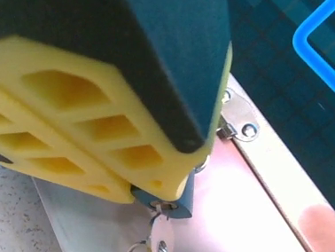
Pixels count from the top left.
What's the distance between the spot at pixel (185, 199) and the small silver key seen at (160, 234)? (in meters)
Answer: They're about 0.012 meters apart.
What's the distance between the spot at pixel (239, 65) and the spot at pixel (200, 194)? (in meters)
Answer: They're about 0.445 meters apart.
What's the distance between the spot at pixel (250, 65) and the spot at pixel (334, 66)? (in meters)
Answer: They're about 0.110 meters apart.
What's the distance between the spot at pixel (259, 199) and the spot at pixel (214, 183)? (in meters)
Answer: They're about 0.015 meters apart.
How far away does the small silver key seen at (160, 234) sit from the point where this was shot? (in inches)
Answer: About 3.8 inches.
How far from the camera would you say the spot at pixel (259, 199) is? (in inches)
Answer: It's 4.5 inches away.
